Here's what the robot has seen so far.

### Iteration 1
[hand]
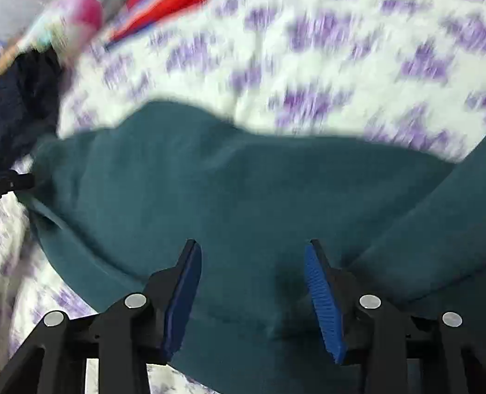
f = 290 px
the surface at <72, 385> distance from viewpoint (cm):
5.2

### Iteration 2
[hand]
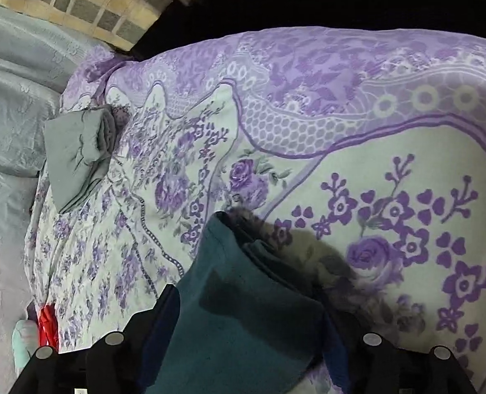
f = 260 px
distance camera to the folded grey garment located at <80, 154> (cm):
43.9
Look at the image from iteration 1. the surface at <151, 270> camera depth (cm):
18.3
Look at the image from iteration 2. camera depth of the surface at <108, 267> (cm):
29.1
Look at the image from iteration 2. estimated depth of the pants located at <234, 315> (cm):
11.8
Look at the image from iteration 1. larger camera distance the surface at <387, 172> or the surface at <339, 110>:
surface at <339, 110>
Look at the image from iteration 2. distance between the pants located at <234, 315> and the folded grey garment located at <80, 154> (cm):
48.0
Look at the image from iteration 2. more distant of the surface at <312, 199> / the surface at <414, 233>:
surface at <312, 199>
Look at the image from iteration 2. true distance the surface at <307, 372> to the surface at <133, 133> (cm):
42.4
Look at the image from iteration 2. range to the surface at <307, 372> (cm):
9.3
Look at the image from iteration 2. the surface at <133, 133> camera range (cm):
40.4
